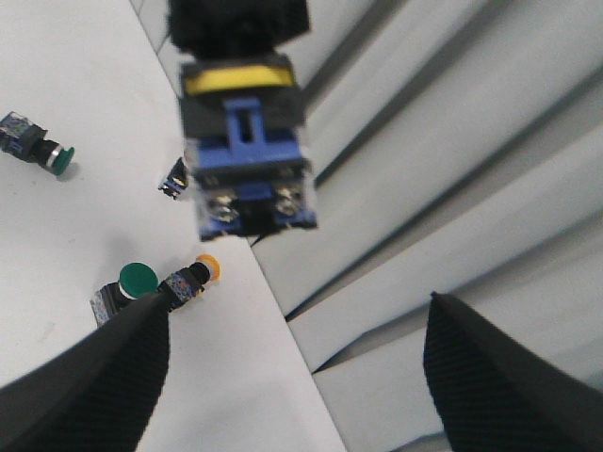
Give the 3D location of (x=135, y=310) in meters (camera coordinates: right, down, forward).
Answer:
(-0.035, 0.020, 0.099)

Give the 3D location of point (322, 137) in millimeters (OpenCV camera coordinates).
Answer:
(30, -97, 584)

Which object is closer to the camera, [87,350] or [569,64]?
[87,350]

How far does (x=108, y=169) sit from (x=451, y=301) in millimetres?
574

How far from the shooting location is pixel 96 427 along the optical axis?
7.7cm

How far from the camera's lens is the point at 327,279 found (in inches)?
24.17

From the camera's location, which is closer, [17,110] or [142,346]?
[142,346]

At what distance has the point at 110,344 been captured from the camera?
0.281ft

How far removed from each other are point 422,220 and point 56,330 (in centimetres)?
40.1

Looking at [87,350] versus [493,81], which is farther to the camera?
[493,81]

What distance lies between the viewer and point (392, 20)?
0.52 meters

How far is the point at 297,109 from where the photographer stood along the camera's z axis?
112 millimetres

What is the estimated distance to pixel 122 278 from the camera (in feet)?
1.46

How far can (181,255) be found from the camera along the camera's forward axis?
604mm

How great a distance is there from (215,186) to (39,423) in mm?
60

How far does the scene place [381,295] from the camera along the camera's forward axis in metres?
0.54

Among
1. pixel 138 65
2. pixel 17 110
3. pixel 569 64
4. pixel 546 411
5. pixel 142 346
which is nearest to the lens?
pixel 546 411

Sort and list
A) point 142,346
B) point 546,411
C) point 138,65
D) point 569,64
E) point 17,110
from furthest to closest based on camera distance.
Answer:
1. point 138,65
2. point 17,110
3. point 569,64
4. point 142,346
5. point 546,411

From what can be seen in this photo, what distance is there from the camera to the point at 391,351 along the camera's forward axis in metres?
0.55

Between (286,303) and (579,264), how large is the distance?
37.3 centimetres

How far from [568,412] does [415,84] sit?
1.672 ft

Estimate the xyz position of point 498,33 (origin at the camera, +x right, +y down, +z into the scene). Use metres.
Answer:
(0.203, -0.184, 0.474)

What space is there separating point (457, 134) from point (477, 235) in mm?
104
